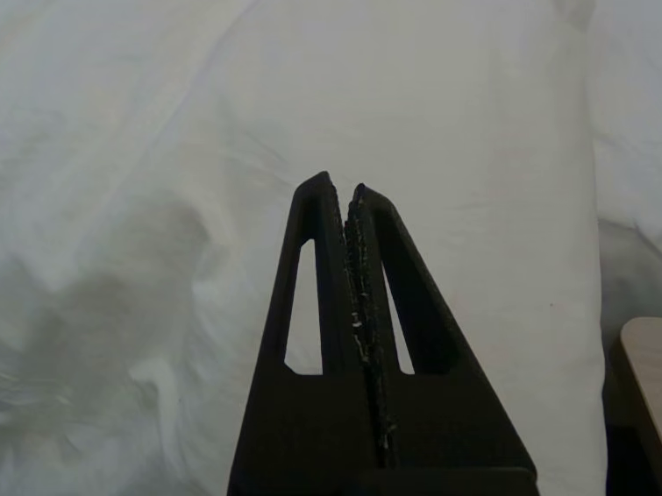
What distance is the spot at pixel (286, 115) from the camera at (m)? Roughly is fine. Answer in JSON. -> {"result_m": 0.29}
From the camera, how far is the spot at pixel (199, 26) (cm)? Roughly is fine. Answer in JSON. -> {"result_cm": 33}
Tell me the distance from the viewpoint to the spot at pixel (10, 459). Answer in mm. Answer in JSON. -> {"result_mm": 338}
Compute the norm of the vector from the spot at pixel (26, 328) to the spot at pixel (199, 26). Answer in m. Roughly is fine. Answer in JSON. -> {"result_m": 0.20}
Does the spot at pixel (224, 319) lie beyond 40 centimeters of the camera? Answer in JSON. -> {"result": false}
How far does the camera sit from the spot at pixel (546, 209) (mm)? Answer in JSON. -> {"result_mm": 279}
